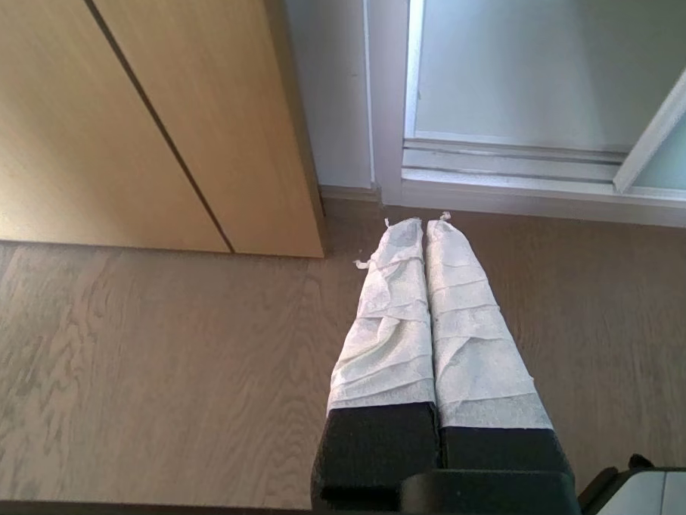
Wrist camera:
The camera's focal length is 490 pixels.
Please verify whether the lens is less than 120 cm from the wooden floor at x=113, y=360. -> Yes
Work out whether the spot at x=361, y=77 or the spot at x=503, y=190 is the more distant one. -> The spot at x=503, y=190
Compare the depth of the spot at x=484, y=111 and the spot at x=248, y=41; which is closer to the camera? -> The spot at x=248, y=41
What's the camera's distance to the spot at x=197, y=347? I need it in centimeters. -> 80.1 cm
